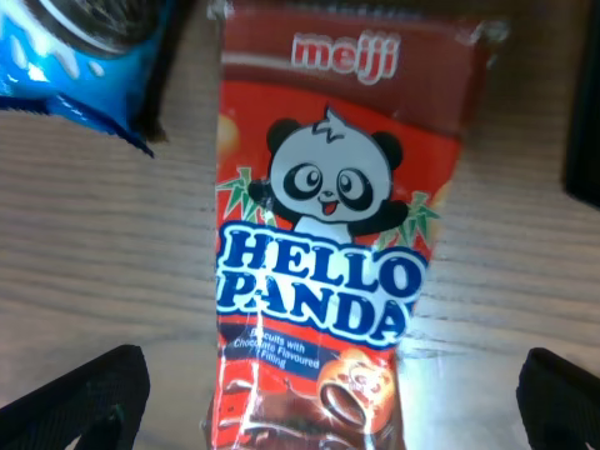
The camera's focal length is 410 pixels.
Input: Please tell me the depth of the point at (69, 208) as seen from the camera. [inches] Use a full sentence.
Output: The distance from the camera to the point at (69, 208) is 6.4 inches.
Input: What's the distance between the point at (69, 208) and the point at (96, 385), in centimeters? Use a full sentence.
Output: The distance of the point at (69, 208) from the point at (96, 385) is about 10.3 centimeters.
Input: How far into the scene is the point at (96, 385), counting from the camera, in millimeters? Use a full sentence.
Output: In this image, the depth of the point at (96, 385) is roughly 79 millimeters.
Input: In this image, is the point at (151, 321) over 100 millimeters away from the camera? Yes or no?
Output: Yes.
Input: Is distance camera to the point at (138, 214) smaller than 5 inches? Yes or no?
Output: No.
